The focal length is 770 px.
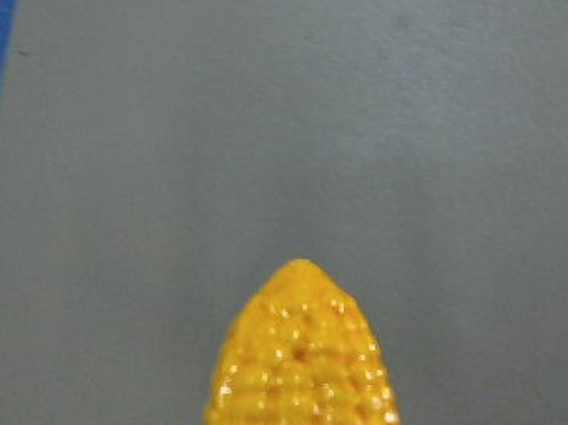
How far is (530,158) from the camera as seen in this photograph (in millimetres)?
250

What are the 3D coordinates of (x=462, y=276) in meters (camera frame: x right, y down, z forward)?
(0.055, 0.020, 0.240)

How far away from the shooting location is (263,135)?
260mm

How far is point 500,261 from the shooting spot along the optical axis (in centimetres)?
24.1

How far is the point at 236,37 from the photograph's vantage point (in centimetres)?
27.2

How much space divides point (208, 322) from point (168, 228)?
3.5cm

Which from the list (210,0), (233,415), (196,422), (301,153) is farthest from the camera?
(210,0)

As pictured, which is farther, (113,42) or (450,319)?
(113,42)

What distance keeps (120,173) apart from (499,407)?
0.141 m

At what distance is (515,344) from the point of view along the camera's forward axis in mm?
233

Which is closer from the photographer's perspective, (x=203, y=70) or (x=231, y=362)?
(x=231, y=362)

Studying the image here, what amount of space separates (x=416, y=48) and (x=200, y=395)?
0.447ft

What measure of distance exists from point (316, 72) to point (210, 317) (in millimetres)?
92

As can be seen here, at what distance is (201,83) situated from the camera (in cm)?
26.7

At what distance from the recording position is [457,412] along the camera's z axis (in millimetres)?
228

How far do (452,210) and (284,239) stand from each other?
5.4 cm

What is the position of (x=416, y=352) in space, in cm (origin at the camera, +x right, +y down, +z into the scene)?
(3.9, 4.2, 23.4)

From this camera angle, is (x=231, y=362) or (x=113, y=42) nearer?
(x=231, y=362)

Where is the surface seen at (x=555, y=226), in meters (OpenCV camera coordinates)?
(0.084, 0.004, 0.243)

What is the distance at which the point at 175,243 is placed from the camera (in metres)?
0.251

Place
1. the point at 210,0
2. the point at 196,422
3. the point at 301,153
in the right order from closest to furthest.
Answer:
the point at 196,422 < the point at 301,153 < the point at 210,0

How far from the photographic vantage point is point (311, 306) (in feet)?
0.495

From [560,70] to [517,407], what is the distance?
11.0 cm
